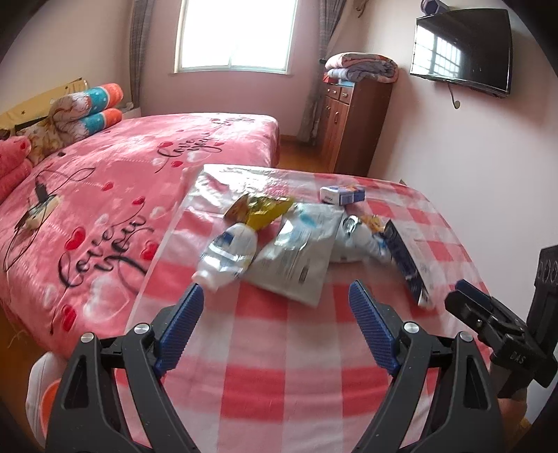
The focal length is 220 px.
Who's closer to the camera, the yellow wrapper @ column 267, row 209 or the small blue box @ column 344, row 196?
The yellow wrapper.
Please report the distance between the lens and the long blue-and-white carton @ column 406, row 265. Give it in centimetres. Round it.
Roughly 25 centimetres.
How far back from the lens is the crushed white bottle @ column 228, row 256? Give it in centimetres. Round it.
Roughly 25 centimetres.
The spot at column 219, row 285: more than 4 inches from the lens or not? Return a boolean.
True
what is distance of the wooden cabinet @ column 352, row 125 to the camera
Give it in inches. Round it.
Roughly 55 inches.
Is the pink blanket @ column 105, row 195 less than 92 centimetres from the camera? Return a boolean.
True
